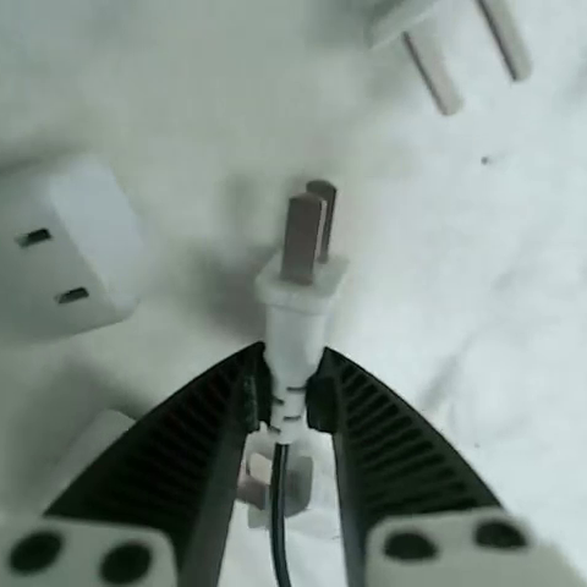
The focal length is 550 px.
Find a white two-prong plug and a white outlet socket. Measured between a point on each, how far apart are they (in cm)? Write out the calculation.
White two-prong plug: at (302, 285), depth ~ 11.1 cm
White outlet socket: at (27, 256), depth ~ 12.0 cm
Offset in the image plane ~ 5.9 cm
Depth offset = 12.0 - 11.1 = 0.9 cm
Total distance = sqrt(offset in the image plane**2 + depth offset**2) = sqrt(5.9**2 + 0.9**2) = 6.0 cm
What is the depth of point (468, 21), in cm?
10.0
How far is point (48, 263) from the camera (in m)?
0.120
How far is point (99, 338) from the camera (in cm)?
13.8
